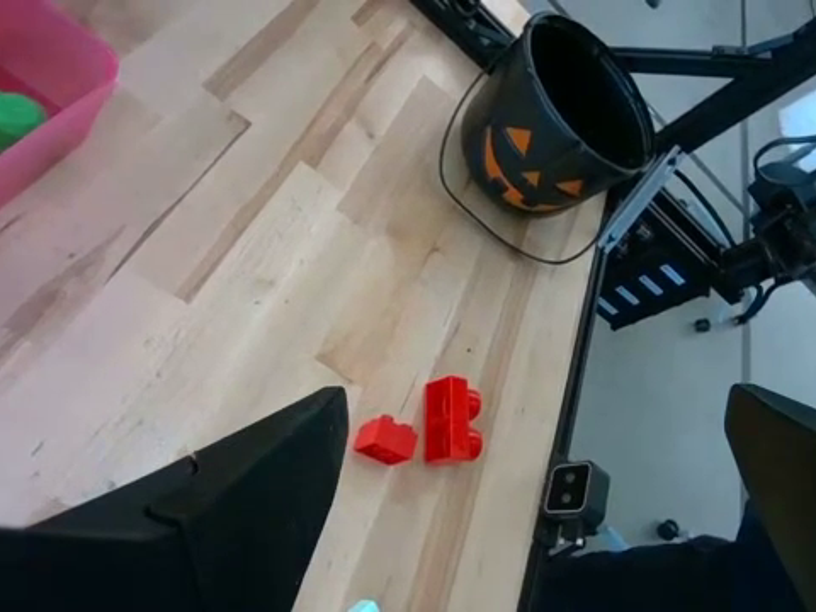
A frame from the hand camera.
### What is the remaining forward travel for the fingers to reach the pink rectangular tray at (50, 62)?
Approx. 10.1 in

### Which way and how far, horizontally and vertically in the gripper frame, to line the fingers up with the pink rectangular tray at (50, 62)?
Left: 10.7 in; up: 3.3 in

